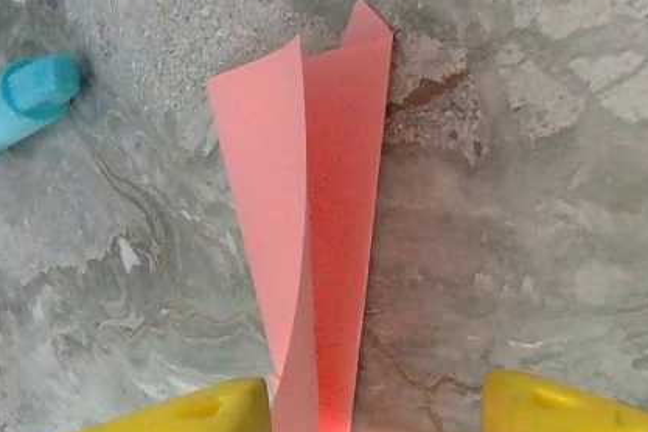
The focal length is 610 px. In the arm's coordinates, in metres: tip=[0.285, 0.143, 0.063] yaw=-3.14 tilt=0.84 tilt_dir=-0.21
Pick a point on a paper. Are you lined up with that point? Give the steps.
Paper: pixel (297, 118)
Spot straight below the gripper: (551, 297)
Error right in the image ≈ -0.077 m
Error up in the image ≈ 0.028 m
Image right, in the arm's axes = (cos(yaw), sin(yaw)) = (cos(-3.14), sin(-3.14)) = (-1.000, -0.002)
Image up, in the arm's axes = (-sin(yaw), cos(yaw)) = (0.002, -1.000)
Move = error right × image right + error up × image up = -0.077 × (-1.000, -0.002) + 0.028 × (0.002, -1.000) = (0.077, -0.028) m
New position = tip + move = (0.285, 0.143) + (0.077, -0.028) = (0.362, 0.115) m
Distance to move = √(0.077² + (-0.028)²) = 0.082 m
Lined up (within 0.02 m)? 0.082 ≥ 0.02, so no
